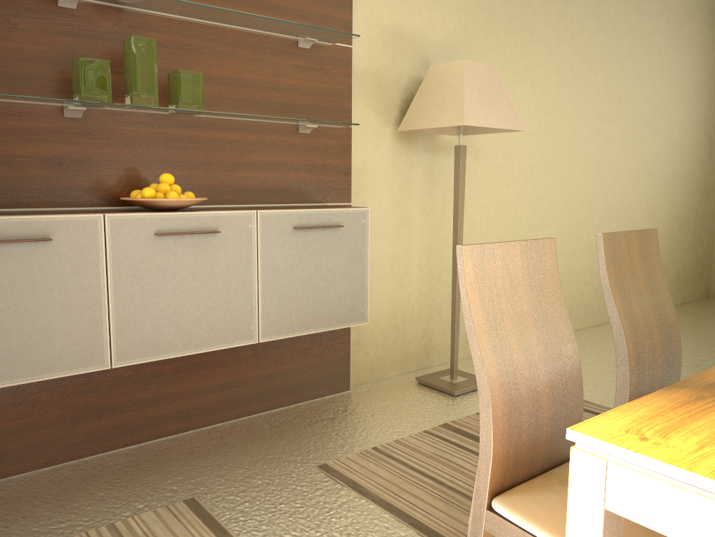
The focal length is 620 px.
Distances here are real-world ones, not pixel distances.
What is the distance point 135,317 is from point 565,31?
143 inches

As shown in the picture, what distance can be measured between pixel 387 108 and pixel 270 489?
6.96 ft

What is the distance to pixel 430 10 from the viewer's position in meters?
3.58

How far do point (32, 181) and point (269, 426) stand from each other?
1484 millimetres

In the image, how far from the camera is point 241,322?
2.59 metres

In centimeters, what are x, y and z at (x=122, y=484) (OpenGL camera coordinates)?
(-90, -83, -238)

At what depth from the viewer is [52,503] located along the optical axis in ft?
7.33

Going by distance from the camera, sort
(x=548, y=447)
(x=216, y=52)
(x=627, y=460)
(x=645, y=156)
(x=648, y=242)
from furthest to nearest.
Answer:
(x=645, y=156), (x=216, y=52), (x=648, y=242), (x=548, y=447), (x=627, y=460)

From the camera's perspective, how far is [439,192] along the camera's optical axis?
12.4 feet

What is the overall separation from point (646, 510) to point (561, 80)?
4107mm

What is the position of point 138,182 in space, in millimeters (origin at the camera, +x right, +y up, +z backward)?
(-921, 363, -2605)

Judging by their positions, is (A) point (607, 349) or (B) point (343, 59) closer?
(B) point (343, 59)

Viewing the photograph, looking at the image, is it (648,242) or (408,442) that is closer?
(648,242)

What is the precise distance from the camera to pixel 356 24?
10.7ft

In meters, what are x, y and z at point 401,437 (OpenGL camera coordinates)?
(0.20, -0.77, -2.84)

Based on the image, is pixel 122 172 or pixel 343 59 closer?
pixel 122 172

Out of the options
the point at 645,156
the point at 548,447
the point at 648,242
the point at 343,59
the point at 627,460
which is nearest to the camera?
the point at 627,460

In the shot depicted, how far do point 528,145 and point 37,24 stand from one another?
10.1ft

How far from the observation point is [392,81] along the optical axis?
3.46 m

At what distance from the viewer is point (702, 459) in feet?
2.71

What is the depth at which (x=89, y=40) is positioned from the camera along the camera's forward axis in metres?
2.42

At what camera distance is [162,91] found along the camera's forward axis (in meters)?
2.62

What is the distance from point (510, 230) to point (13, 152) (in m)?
3.05
